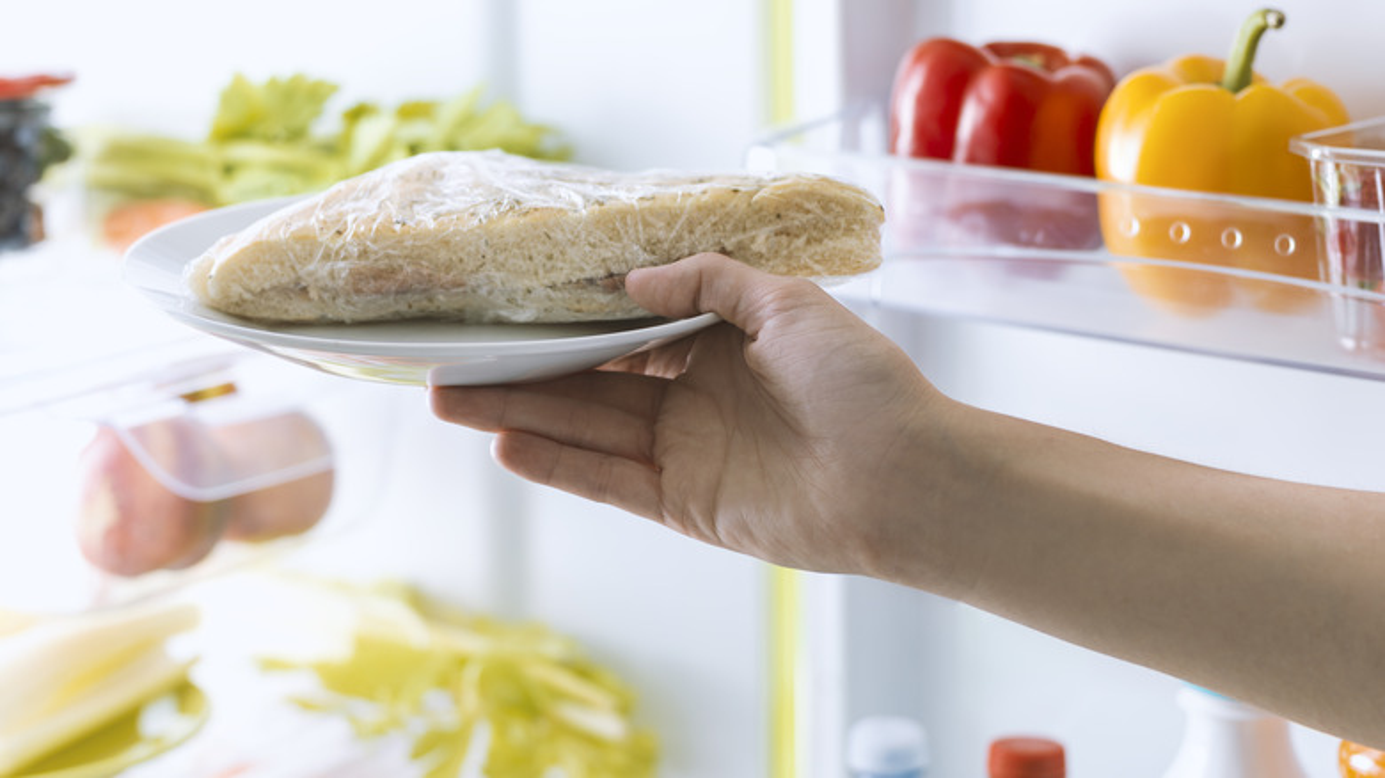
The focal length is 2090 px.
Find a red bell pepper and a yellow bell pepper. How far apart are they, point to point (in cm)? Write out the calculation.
Red bell pepper: pixel (995, 134), depth ≈ 79.8 cm
Yellow bell pepper: pixel (1217, 158), depth ≈ 72.8 cm
Offset in the image plane ≈ 6.9 cm
Depth offset = 79.8 - 72.8 = 7.0 cm
Straight-line distance = √(offset in the image plane² + depth offset²) = √(6.9² + 7.0²) = 9.8 cm
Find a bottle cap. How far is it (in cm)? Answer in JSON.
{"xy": [886, 746], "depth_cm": 86.2}
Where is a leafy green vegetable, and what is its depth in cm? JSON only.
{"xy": [299, 150], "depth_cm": 99.9}
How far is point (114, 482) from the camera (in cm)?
84.2
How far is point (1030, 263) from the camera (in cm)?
77.2
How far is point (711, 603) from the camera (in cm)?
105.6
